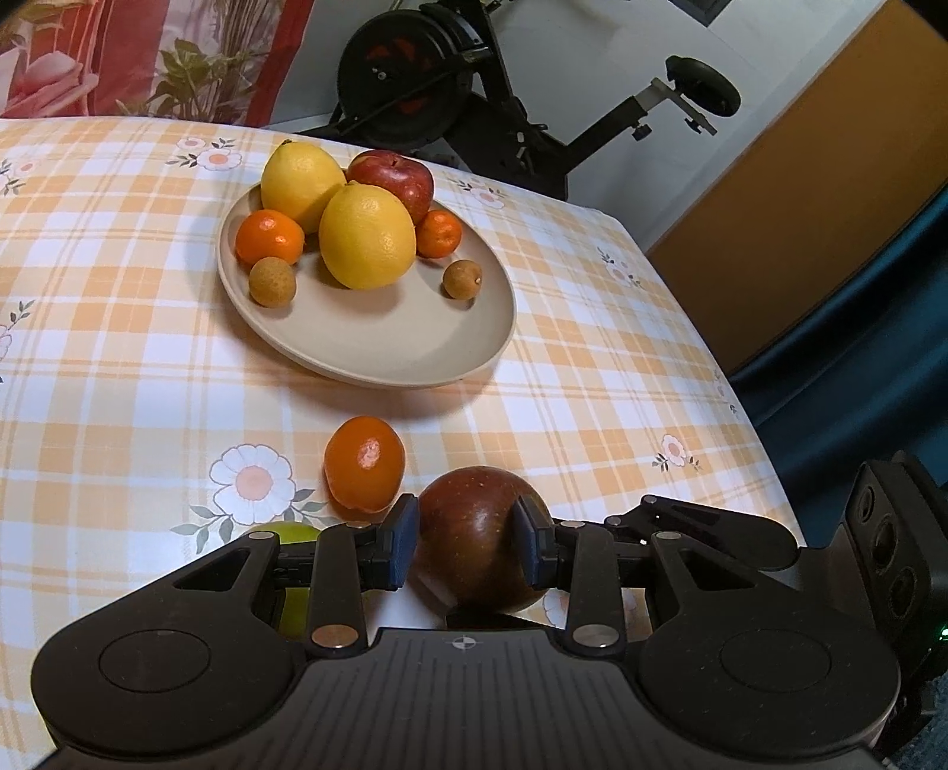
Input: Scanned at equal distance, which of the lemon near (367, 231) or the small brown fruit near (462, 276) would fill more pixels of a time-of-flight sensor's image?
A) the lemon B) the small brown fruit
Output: A
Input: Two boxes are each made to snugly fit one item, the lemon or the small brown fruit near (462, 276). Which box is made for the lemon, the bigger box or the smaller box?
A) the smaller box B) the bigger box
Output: B
